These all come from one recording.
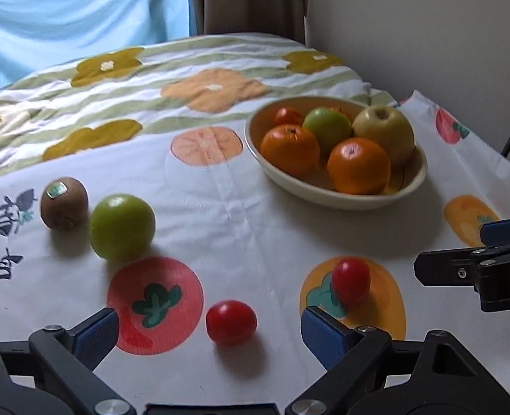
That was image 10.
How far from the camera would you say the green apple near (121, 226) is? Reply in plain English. About 0.234 m.
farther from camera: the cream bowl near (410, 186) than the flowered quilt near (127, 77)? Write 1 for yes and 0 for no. 0
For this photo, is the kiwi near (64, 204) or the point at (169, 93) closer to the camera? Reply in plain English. The kiwi near (64, 204) is closest.
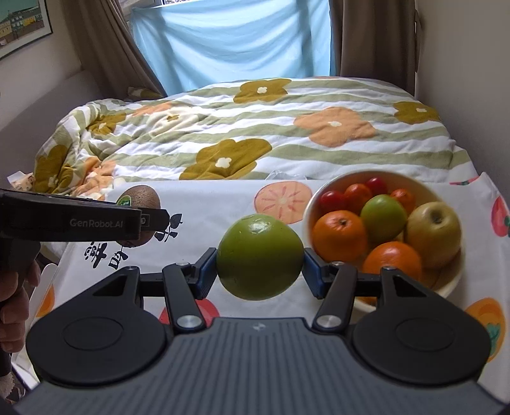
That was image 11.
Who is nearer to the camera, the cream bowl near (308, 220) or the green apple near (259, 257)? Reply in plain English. The nearer one is the green apple.
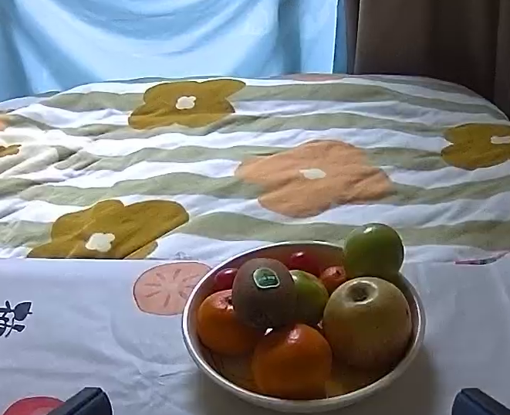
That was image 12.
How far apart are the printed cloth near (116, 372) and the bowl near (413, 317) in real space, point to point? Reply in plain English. About 0.253 m.
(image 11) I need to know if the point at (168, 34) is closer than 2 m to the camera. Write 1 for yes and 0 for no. 1
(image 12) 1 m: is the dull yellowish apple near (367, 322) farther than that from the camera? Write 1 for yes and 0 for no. 0
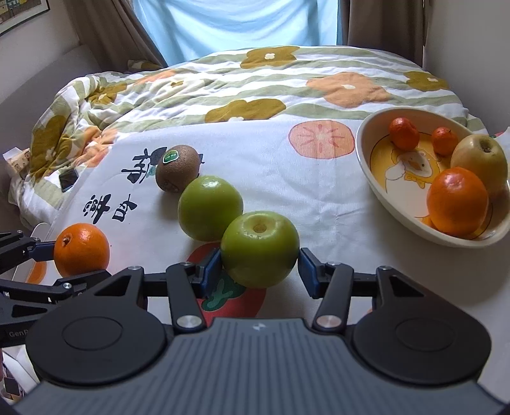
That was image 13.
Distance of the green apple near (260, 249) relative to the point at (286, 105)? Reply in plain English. ~0.633 m
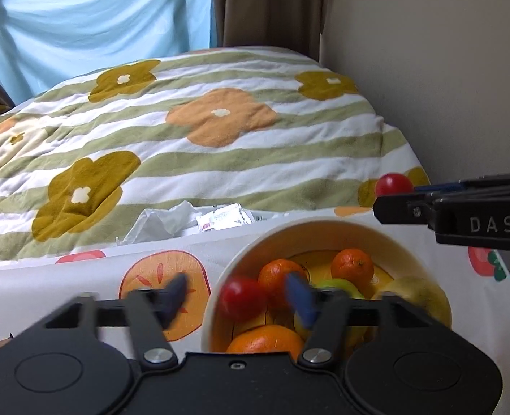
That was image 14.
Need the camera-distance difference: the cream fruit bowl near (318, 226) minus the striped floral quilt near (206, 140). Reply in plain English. Estimated -0.393 m.
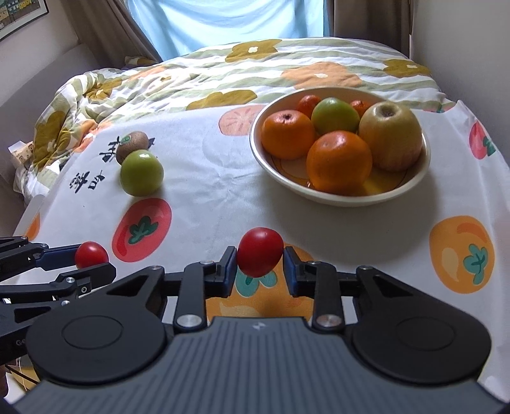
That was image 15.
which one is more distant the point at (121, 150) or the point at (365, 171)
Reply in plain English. I'd go with the point at (121, 150).
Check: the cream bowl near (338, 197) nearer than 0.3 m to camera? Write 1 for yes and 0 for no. 1
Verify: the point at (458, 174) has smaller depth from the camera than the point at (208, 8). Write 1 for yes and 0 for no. 1
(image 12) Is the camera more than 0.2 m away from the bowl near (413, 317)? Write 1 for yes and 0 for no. 1
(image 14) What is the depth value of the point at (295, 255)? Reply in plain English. Looks like 0.227 m.
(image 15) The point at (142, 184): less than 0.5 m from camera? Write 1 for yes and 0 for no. 1
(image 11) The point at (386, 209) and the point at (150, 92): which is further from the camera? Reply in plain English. The farther one is the point at (150, 92).
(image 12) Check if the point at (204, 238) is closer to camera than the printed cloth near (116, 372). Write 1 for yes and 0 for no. 0
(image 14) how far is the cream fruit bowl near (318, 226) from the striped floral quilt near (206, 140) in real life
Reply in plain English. Approximately 0.461 m.
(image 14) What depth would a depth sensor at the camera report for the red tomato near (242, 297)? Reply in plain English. 0.176 m or so.
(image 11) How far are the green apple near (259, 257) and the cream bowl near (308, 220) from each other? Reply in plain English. Roughly 0.150 m.
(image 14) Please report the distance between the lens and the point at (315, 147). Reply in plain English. That's 0.617 m.
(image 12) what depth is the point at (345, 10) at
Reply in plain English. Approximately 1.609 m.
